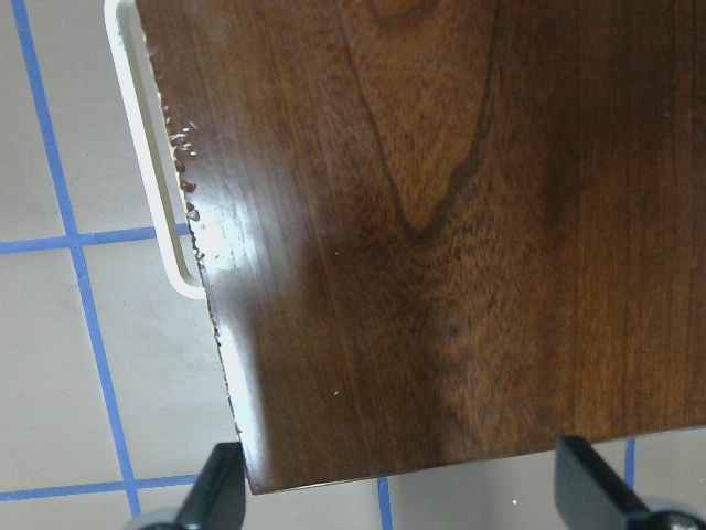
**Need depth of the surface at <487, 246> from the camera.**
About 9.0 inches.

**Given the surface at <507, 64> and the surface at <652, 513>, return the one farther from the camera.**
The surface at <507, 64>.

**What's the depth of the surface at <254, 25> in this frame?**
About 8.1 inches.

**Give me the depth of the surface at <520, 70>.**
About 8.3 inches.

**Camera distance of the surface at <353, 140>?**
About 8.5 inches.

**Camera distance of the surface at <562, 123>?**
About 8.5 inches.

